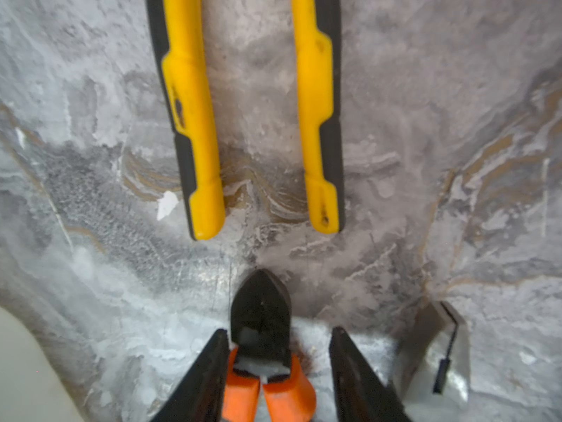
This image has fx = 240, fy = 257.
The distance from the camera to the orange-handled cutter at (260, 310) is 3.5 inches.
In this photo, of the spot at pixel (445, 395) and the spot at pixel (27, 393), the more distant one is the spot at pixel (27, 393).
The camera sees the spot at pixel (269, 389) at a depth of 3.5 inches.
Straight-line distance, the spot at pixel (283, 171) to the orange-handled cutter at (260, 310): 1.9 inches.
